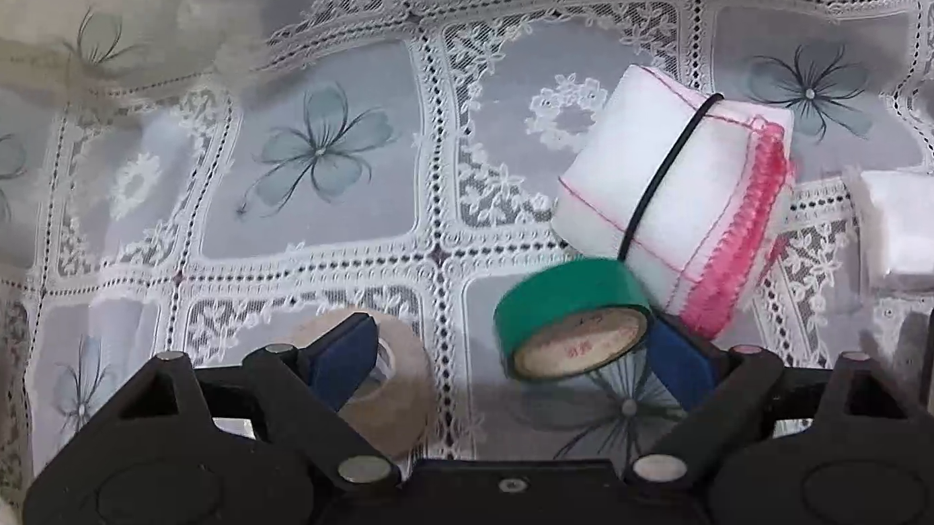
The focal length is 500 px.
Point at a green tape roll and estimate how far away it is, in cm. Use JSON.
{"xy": [575, 316], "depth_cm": 13.7}
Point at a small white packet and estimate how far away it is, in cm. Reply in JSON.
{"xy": [922, 243], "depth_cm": 14.4}
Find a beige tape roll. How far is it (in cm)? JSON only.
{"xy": [388, 425], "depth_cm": 14.4}
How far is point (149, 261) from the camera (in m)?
0.199
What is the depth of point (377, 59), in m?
0.231
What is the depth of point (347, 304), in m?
0.185
